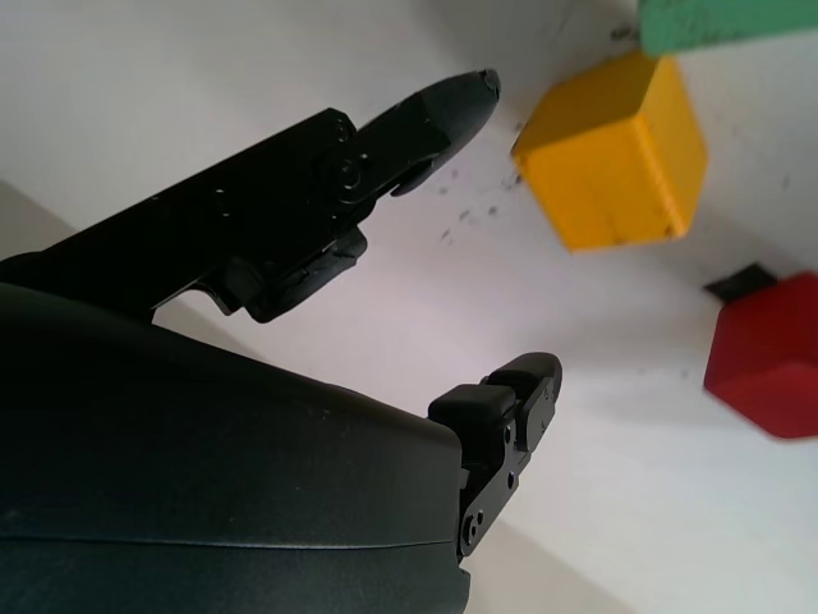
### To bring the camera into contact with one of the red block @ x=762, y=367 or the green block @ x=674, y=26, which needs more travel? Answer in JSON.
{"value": "the red block"}

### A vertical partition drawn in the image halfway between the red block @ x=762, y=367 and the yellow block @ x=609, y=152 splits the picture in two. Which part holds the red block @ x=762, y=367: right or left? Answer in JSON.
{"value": "right"}

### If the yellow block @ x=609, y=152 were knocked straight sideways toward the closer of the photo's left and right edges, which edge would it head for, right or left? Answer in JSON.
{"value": "right"}

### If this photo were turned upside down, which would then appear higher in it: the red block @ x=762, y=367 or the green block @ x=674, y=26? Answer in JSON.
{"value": "the red block"}

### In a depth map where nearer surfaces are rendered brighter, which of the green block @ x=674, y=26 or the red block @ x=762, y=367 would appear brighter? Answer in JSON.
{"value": "the green block"}

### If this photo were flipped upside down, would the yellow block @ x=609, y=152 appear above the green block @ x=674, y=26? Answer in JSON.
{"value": "yes"}

